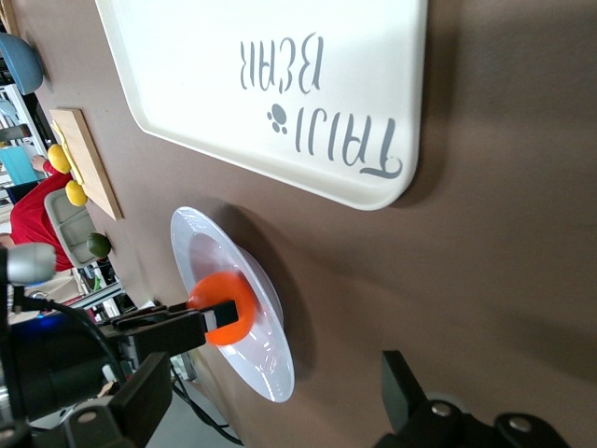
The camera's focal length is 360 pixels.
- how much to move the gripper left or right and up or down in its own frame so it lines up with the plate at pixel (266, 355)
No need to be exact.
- 2cm left; 10cm down.
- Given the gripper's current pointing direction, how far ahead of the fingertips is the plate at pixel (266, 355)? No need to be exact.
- Approx. 21cm.
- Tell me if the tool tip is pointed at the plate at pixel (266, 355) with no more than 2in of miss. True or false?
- False
